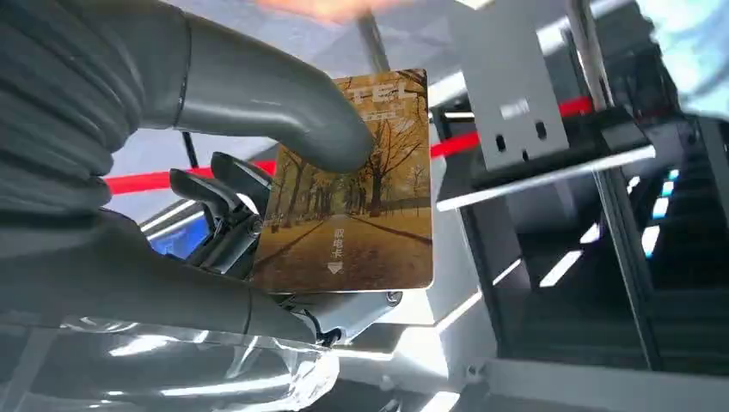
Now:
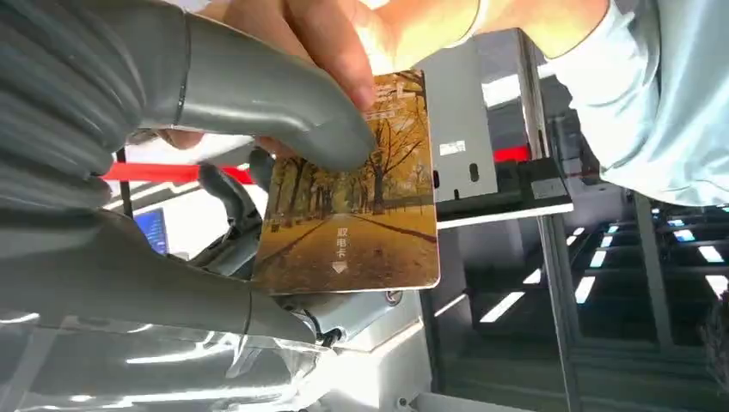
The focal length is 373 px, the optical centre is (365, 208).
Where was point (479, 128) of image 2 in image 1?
[540, 82]
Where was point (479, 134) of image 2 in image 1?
[541, 89]
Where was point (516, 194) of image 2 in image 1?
[589, 147]
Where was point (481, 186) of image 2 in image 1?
[550, 144]
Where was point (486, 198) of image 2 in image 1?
[557, 155]
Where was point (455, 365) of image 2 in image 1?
[519, 331]
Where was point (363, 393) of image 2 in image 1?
[431, 365]
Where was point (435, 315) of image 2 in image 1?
[493, 284]
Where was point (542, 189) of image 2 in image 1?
[615, 137]
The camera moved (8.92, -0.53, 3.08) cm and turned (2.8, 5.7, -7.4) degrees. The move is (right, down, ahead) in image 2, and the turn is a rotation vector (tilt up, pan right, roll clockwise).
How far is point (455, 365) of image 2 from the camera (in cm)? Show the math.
Match in image 1: (519, 331)
Lens distortion: small
With the camera's turn undone = (519, 331) rotated by (-2.8, -5.7, 7.4) degrees = (462, 363)
Shift in x = 462 - 455 = 7 px, too small to triangulate
Depth by eye ≈ 410.9 cm
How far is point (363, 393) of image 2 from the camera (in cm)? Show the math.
Match in image 1: (431, 365)
Lens distortion: small
With the camera's turn undone = (431, 365) rotated by (-2.8, -5.7, 7.4) degrees = (372, 390)
Shift in x = 372 - 363 = 9 px, too small to triangulate
Depth by eye ≈ 319.7 cm
